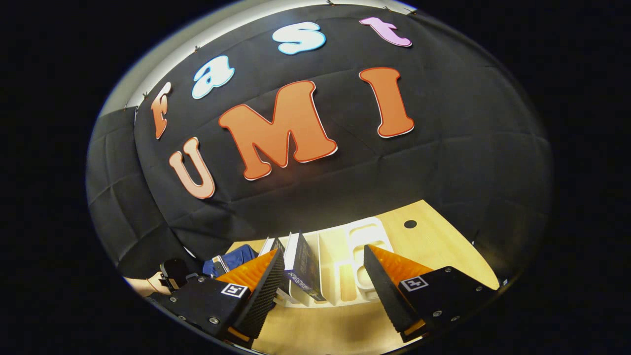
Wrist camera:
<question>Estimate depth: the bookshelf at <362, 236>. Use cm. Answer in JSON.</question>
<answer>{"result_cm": 39.6}</answer>
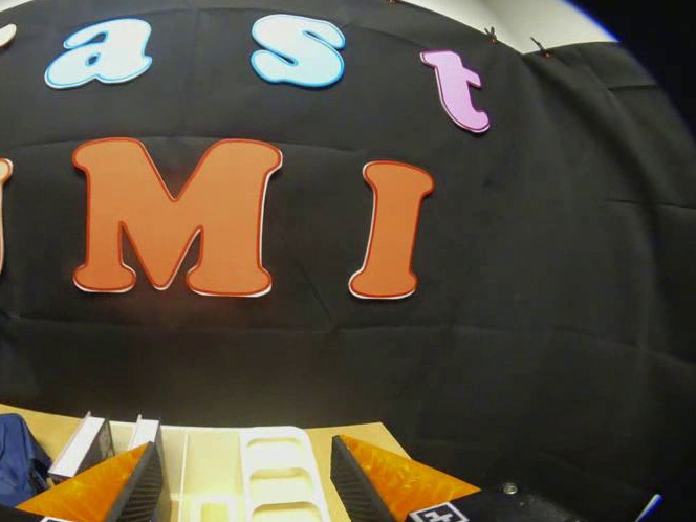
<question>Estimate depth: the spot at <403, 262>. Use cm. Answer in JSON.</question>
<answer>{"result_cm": 71.2}</answer>
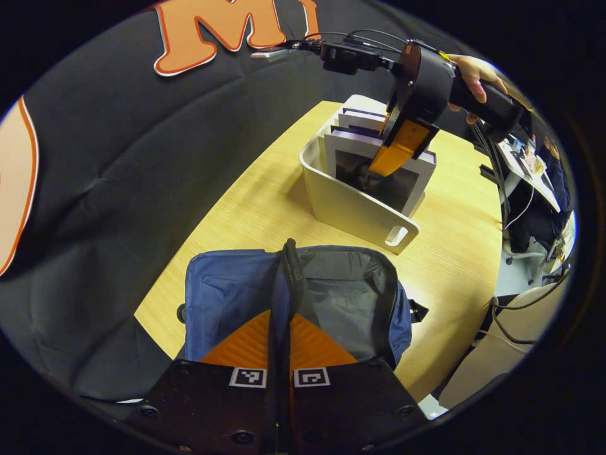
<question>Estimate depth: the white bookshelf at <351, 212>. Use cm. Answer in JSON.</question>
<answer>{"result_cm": 34.9}</answer>
